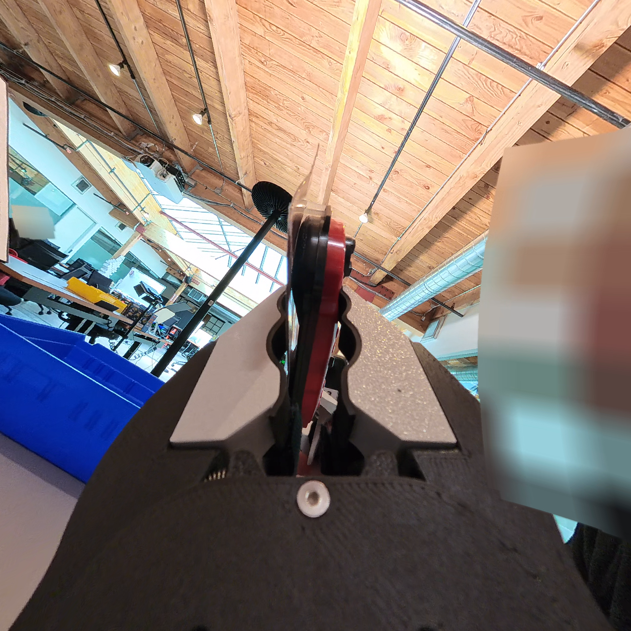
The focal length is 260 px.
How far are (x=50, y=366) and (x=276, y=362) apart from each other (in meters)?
0.406

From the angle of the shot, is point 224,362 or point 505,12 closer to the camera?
point 224,362

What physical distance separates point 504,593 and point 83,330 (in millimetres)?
3453

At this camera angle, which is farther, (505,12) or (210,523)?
(505,12)

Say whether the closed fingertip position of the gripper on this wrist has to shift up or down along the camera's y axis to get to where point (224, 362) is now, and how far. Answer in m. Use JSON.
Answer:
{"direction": "down", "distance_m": 0.031}

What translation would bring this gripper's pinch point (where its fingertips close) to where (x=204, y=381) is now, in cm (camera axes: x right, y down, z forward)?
(-3.3, 3.5, -7.3)

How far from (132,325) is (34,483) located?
2836mm

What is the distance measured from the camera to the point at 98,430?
32.8cm

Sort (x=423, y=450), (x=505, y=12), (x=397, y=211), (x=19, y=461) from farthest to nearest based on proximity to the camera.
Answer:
(x=397, y=211), (x=505, y=12), (x=19, y=461), (x=423, y=450)

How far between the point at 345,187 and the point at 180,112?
2.625 m

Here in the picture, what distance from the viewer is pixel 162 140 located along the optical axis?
4258 millimetres

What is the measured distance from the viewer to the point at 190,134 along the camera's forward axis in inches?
159.44

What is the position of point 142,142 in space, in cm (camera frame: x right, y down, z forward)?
(-278.4, -279.5, 426.8)

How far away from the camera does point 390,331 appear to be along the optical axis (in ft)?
0.322

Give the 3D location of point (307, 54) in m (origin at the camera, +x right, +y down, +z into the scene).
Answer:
(-0.071, -2.300, 2.335)

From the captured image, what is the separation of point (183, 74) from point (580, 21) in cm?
372.7

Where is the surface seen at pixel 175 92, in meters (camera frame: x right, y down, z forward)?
(-1.828, -2.927, 3.470)

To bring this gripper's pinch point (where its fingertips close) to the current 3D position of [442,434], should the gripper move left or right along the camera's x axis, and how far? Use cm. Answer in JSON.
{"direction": "right", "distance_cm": 3.0}

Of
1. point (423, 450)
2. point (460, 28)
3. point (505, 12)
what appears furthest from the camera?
point (505, 12)

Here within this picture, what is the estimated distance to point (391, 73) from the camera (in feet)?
6.978

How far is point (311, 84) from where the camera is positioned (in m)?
2.527

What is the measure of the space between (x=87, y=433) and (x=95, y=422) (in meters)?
0.015

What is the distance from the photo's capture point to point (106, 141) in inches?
170.88

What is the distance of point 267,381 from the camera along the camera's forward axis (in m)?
0.078

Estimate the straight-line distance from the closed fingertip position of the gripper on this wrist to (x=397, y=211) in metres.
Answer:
3.524

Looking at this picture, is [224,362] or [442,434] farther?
[224,362]

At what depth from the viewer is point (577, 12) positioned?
1456 millimetres
